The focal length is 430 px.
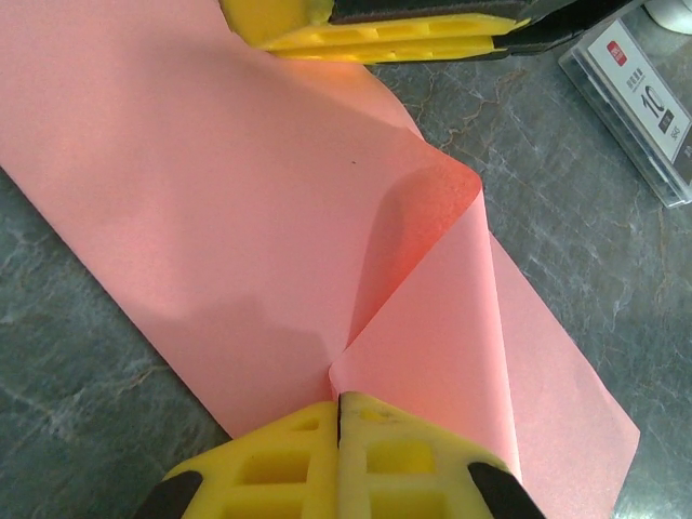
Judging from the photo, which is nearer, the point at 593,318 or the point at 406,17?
the point at 406,17

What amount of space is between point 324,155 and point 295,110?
0.015m

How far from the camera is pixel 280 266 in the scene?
3.99 inches

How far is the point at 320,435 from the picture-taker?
2.86 inches

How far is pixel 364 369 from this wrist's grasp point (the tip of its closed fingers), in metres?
0.012

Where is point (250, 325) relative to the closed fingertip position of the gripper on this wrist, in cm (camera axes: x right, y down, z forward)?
(-2.1, -2.0, 0.1)

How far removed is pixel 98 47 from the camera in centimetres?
9.7

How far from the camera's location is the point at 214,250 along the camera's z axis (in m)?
0.096

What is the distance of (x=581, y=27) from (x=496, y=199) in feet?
0.188

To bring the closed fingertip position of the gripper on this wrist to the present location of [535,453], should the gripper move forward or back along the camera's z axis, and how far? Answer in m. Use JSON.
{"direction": "forward", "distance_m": 0.028}

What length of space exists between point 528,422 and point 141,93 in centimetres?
13.6

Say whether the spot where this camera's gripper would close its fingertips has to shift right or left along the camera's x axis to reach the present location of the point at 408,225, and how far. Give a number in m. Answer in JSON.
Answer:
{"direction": "right", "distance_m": 0.018}

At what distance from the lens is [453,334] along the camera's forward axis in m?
0.112

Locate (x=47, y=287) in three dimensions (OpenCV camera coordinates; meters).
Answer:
(-0.055, 0.005, 0.079)

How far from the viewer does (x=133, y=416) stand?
7.9cm

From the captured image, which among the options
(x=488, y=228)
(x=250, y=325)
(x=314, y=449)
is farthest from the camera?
(x=488, y=228)

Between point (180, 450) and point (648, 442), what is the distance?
0.155 metres

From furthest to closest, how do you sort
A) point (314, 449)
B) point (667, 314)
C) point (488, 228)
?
1. point (667, 314)
2. point (488, 228)
3. point (314, 449)

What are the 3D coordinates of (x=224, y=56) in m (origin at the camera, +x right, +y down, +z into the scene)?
(-0.031, -0.054, 0.112)

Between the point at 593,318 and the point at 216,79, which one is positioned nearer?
the point at 216,79

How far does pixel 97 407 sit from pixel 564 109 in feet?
0.662

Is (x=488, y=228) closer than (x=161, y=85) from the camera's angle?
No

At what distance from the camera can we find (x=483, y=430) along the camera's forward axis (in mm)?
107

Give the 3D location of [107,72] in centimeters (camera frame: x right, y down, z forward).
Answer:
(-5.3, -4.3, 9.6)

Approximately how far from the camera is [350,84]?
5.06 inches

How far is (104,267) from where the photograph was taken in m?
0.084

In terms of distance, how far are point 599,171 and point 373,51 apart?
12.9 cm
